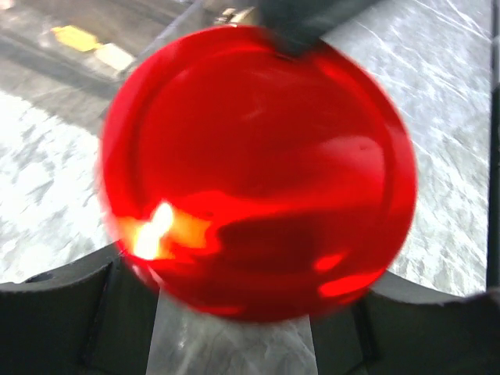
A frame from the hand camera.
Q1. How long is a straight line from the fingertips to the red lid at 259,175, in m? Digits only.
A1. 0.089

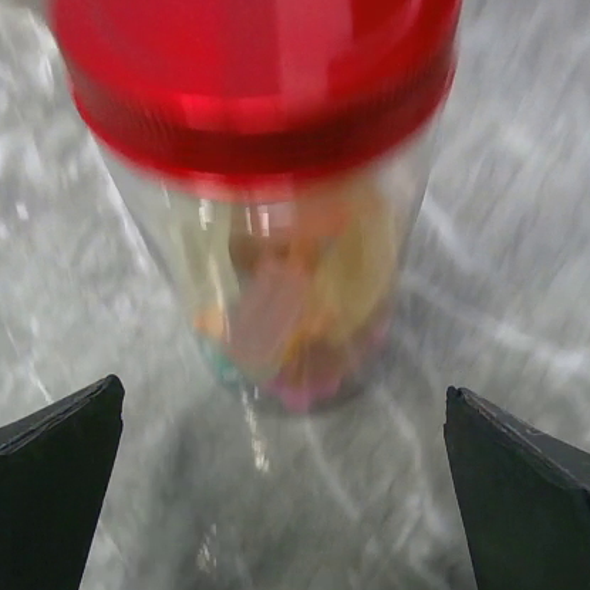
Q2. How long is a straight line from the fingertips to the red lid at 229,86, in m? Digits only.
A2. 0.093

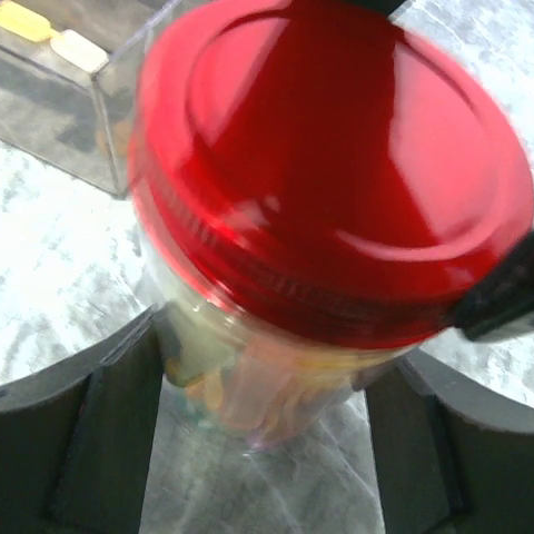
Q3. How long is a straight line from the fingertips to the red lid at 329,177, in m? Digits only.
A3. 0.094

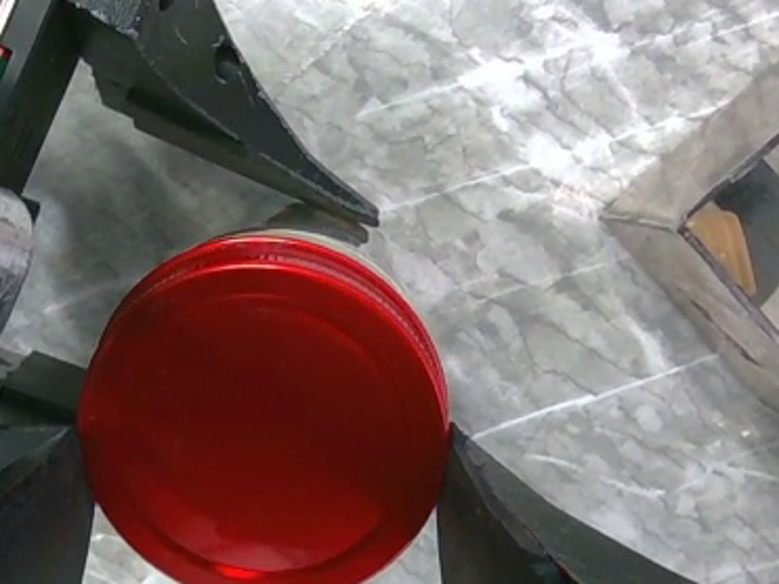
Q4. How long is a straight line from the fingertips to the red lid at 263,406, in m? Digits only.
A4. 0.017

